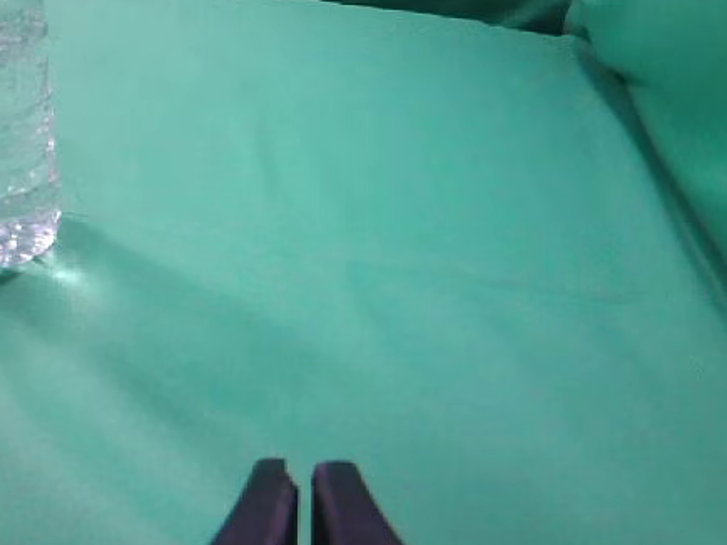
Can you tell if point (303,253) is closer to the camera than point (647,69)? yes
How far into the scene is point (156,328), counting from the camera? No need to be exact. It's 33 cm away.
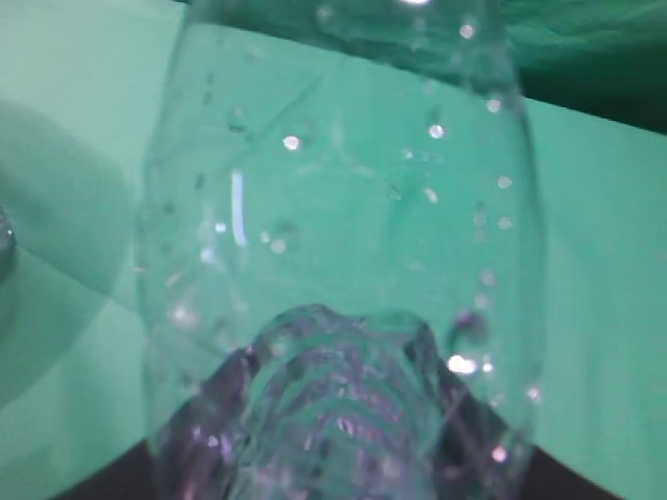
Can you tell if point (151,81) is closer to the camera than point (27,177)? no
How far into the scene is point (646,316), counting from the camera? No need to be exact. It's 34 cm away.
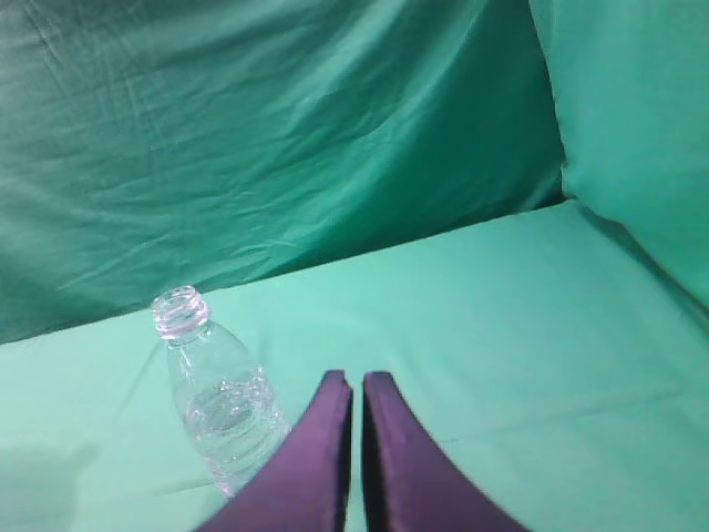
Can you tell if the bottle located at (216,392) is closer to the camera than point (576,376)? yes
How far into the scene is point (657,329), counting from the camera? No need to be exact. It's 43 cm away.
